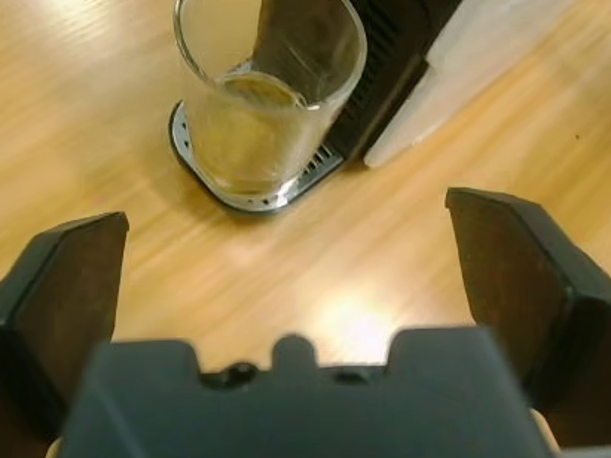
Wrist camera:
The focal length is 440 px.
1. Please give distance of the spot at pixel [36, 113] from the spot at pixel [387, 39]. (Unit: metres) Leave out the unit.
0.194
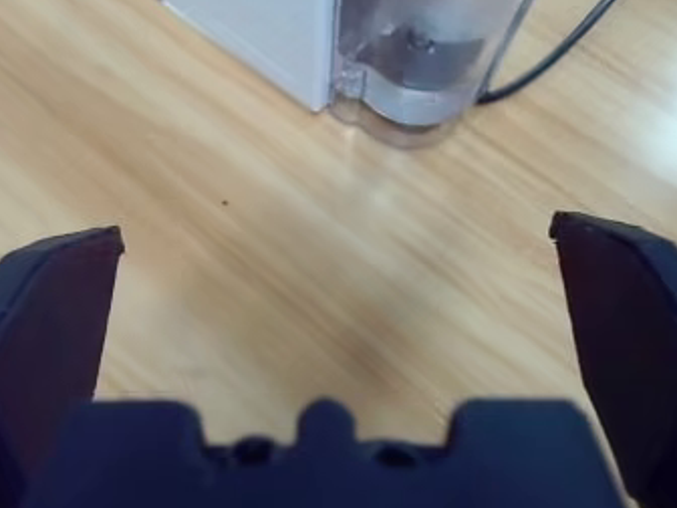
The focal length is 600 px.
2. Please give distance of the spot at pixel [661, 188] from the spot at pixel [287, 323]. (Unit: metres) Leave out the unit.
0.223
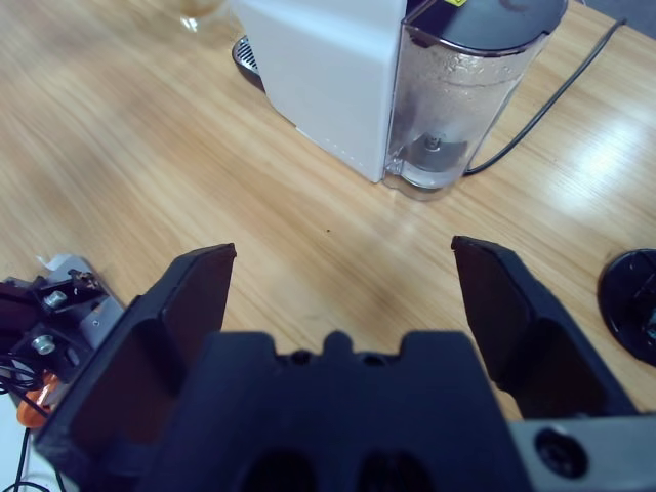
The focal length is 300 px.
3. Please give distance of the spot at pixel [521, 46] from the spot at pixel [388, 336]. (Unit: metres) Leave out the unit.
0.226
